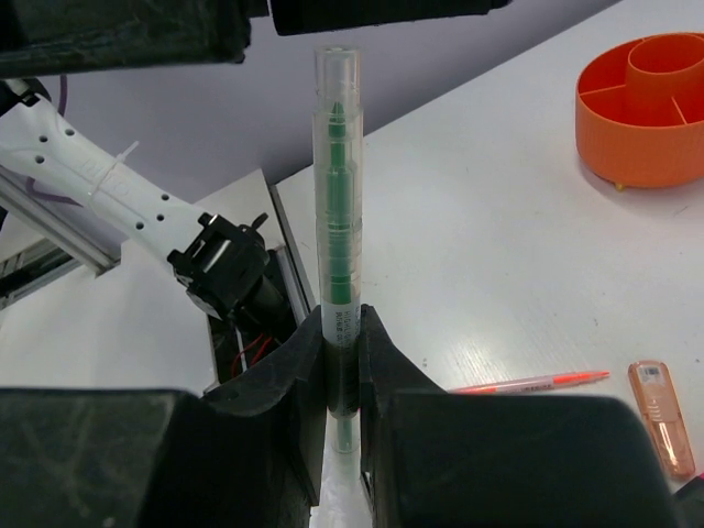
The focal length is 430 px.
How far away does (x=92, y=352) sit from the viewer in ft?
1.95

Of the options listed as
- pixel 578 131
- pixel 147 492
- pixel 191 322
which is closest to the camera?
pixel 147 492

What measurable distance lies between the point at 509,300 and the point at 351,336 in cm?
35.3

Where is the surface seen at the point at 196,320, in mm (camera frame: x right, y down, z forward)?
(-216, 78, 564)

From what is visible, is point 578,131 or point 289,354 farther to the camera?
point 578,131

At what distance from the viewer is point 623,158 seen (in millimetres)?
418

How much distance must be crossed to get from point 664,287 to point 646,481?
17.11 inches

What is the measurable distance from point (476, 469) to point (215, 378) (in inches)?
20.30

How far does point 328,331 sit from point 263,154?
0.64 metres

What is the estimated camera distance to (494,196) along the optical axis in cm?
51.6

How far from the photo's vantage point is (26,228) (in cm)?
90.2

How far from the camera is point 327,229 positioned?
0.09 meters

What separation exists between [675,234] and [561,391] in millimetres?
195

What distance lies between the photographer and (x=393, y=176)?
1.968 ft

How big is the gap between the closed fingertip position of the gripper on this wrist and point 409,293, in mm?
332

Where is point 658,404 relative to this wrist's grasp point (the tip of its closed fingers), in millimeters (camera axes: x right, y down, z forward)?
(229, 89, 172)

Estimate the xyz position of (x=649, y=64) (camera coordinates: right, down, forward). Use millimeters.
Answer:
(281, -192, 417)

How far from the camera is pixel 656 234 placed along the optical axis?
0.42 meters

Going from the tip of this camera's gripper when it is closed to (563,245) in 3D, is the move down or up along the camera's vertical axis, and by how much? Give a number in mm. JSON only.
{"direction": "up", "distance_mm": 35}

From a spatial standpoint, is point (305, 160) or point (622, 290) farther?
point (305, 160)

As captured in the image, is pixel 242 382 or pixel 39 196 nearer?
pixel 242 382

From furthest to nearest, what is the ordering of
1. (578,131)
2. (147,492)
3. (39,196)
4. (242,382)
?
1. (39,196)
2. (578,131)
3. (242,382)
4. (147,492)

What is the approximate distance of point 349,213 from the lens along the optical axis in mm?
87

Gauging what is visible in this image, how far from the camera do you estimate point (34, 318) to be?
69.1 centimetres

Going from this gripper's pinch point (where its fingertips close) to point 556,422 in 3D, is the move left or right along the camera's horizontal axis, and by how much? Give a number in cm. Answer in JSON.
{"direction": "right", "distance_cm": 2.1}

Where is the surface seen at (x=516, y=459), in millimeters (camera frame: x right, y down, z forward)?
(11, 14, 31)

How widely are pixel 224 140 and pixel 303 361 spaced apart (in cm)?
63.8
